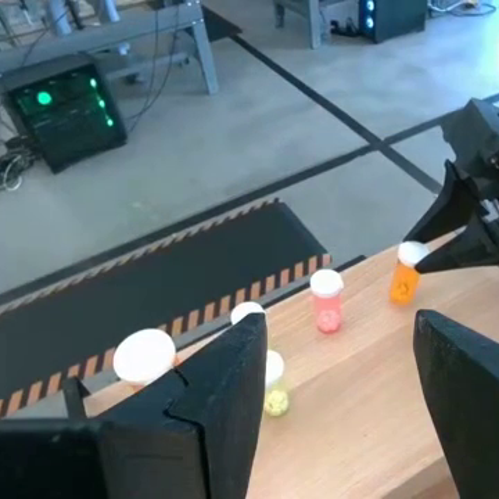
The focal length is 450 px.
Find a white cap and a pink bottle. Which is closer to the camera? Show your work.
White cap: at (144, 358), depth ~ 33.4 cm
Pink bottle: at (326, 282), depth ~ 37.9 cm
Depths: 33.4 < 37.9
Closer: white cap
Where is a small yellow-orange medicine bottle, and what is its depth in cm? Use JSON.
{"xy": [412, 250], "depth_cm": 38.2}
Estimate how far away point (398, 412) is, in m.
0.356
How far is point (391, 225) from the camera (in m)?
1.910
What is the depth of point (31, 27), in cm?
248.1
